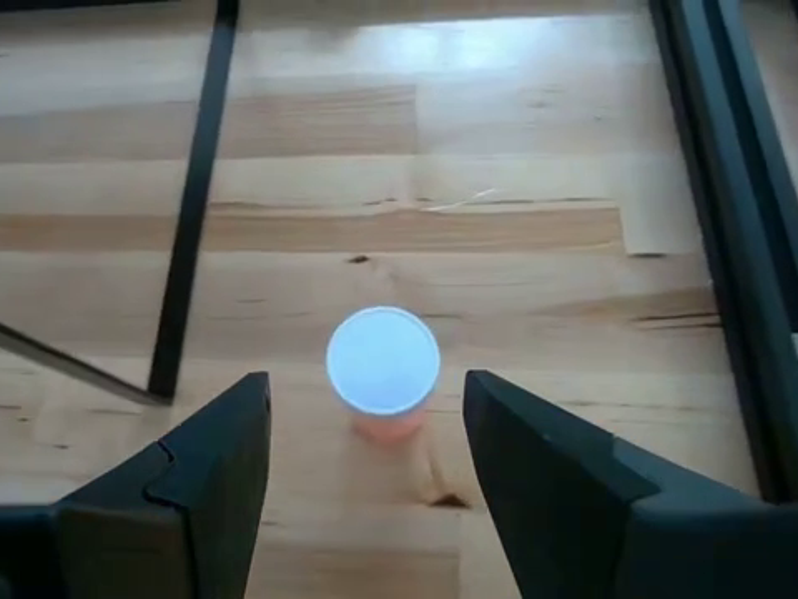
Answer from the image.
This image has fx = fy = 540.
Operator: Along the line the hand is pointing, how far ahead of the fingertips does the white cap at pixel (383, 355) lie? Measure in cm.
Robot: 1.7 cm
